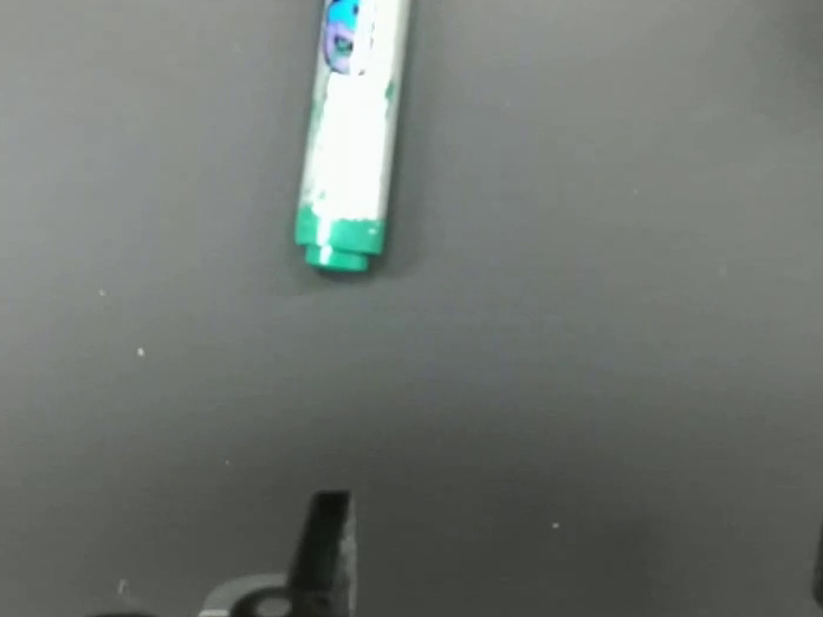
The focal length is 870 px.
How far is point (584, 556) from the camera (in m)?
0.227
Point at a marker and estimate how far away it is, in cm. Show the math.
Position in the image: (356, 148)
Edges: (308, 126), (395, 135)
Size in pixels = sqrt((395 - 308)^2 + (135 - 126)^2) = 87 px
True size: about 1.9 cm
Depth = focal length * true size / size in pixels = 870 * 1.9 / 87 = 19.0 cm
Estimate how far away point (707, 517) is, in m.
0.227
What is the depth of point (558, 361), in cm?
21.5
